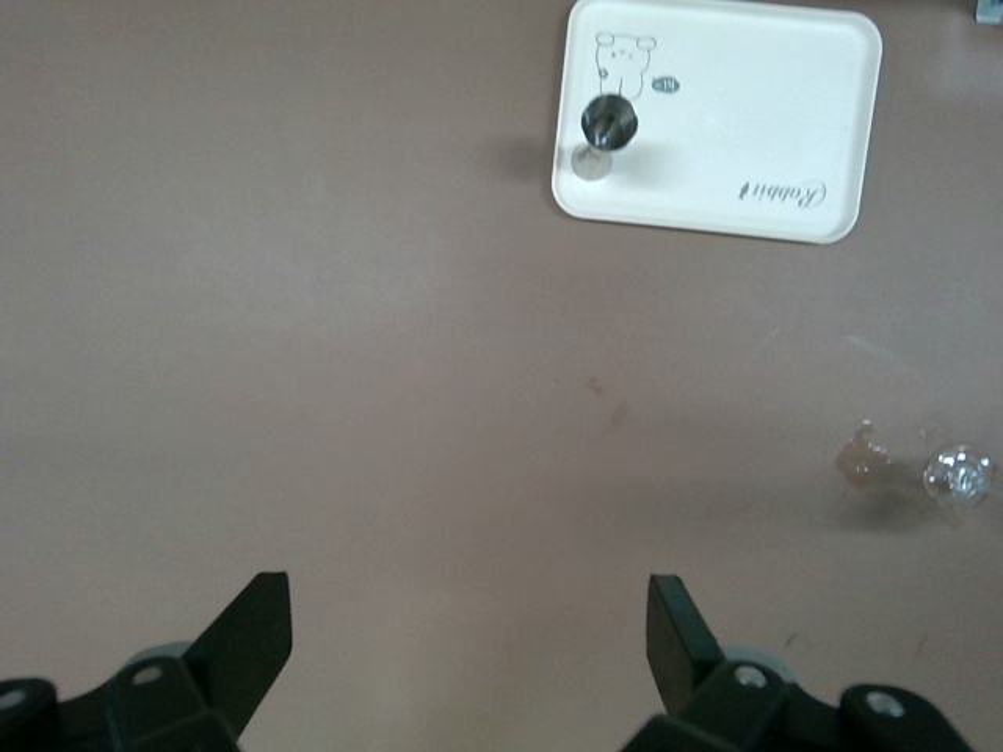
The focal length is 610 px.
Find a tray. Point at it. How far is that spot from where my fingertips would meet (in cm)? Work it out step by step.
Where the fingertips would meet: at (467, 611), depth: about 16.4 cm
Tray: at (738, 94), depth: about 60.1 cm
Forward = object depth - fingertip depth = 60.1 - 16.4 = 43.7 cm
Right of the fingertips: about 24.2 cm
Down from the fingertips: about -34.9 cm
Total distance = sqrt(forward^2 + right^2 + down^2) = sqrt(43.7^2 + 24.2^2 + (-34.9)^2) = 60.9 cm
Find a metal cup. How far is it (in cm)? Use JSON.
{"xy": [610, 126], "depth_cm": 49.8}
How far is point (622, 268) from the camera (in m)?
0.619
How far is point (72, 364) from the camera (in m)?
0.632
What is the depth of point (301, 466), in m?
0.639
